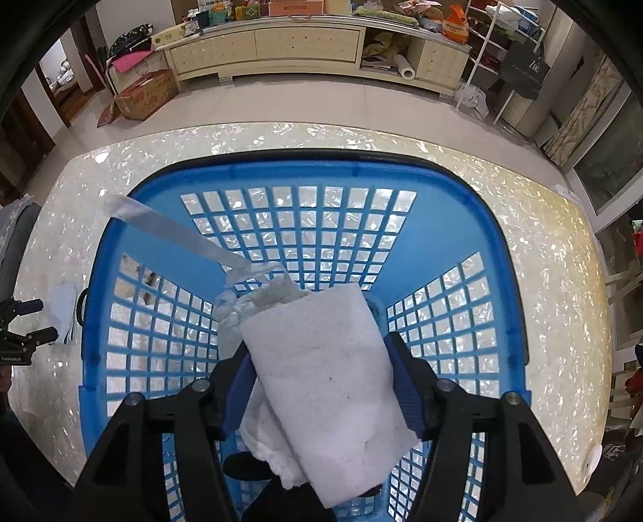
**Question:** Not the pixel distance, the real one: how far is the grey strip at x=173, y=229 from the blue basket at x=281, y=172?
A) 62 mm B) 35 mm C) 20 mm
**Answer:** A) 62 mm

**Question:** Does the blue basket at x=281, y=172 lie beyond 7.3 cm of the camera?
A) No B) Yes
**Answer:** B) Yes

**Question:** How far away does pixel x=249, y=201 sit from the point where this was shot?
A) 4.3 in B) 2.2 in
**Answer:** A) 4.3 in

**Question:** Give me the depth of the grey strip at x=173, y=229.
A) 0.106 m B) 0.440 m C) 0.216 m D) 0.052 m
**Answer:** A) 0.106 m

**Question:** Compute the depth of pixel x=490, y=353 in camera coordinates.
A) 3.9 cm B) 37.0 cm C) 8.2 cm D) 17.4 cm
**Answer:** C) 8.2 cm

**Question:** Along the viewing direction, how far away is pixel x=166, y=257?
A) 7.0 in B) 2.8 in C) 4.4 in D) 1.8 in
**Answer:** C) 4.4 in

